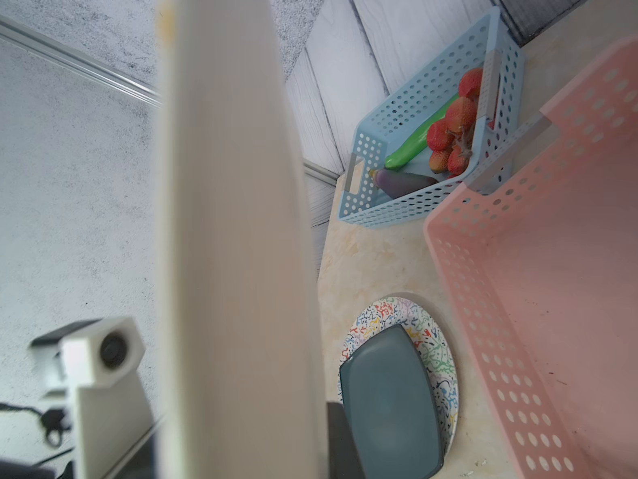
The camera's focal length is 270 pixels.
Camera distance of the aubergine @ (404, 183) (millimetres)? About 461 millimetres from the camera.
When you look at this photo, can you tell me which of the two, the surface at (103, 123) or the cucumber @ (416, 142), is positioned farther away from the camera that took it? I'd go with the surface at (103, 123).
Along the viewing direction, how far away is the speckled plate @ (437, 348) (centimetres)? Roughly 36.8 centimetres.
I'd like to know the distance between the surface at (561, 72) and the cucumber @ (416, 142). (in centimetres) I'd say 18.9 centimetres.
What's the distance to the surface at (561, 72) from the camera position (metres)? The depth is 0.339 metres.
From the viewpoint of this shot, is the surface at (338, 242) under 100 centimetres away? Yes.
